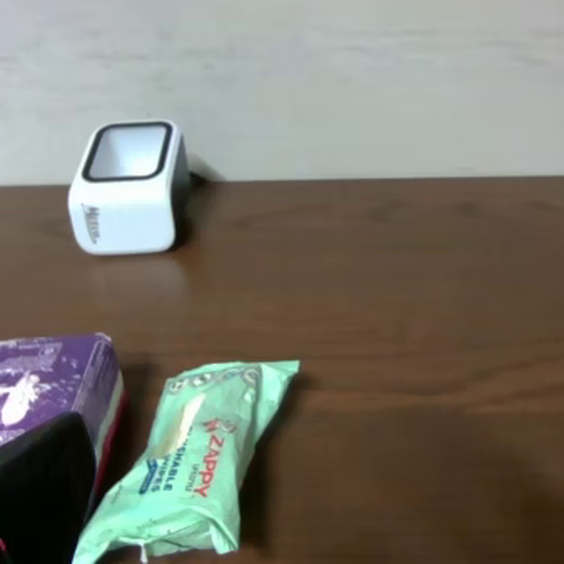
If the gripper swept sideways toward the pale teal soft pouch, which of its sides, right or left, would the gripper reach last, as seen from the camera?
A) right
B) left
B)
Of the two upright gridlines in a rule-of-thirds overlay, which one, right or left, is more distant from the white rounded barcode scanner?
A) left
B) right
B)
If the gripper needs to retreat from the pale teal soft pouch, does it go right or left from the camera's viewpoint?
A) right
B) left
A)
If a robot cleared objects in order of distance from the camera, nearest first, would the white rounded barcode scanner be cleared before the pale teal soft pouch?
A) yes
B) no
B)
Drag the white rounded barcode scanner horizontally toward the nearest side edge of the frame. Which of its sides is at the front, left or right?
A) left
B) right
A)
